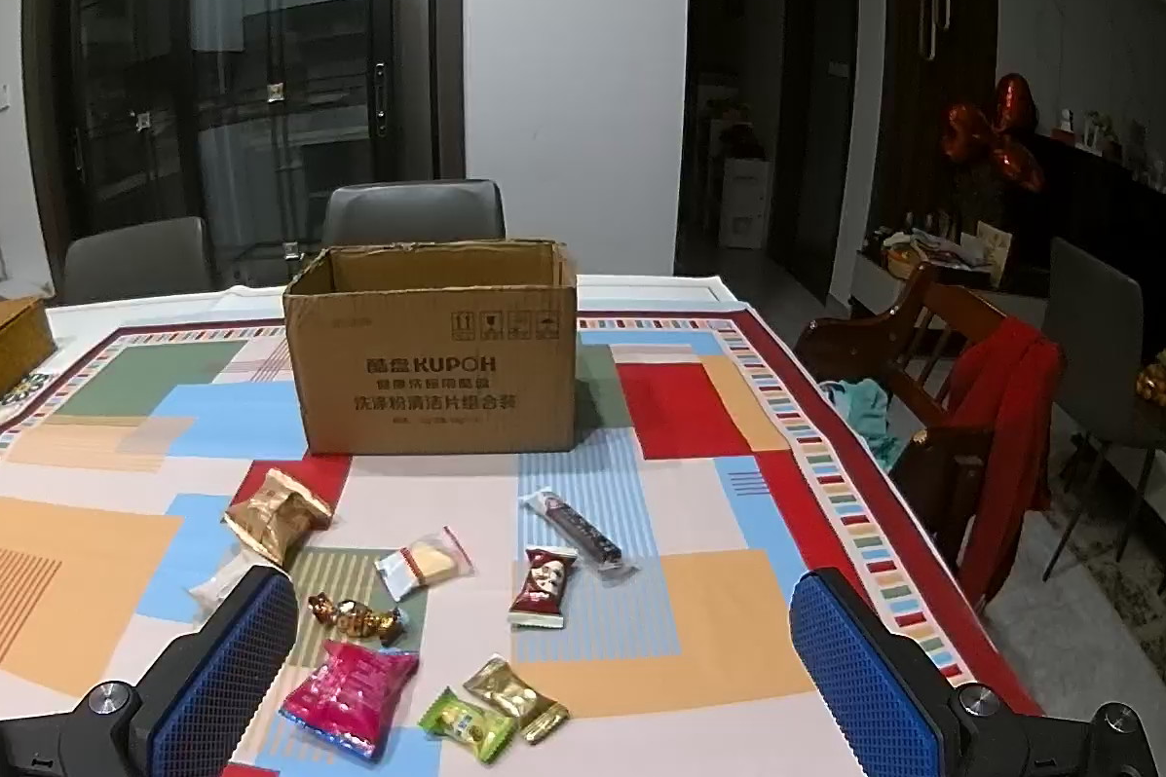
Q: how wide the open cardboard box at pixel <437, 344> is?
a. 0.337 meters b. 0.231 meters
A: b. 0.231 meters
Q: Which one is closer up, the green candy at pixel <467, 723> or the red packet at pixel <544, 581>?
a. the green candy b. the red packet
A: a. the green candy
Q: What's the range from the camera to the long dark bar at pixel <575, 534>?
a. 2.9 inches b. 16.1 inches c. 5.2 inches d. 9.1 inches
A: b. 16.1 inches
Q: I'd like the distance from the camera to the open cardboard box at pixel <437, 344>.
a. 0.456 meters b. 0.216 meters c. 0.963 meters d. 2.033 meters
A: a. 0.456 meters
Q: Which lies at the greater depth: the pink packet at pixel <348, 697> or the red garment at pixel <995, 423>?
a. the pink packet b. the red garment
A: b. the red garment
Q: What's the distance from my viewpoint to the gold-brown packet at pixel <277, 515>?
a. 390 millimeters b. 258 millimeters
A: a. 390 millimeters
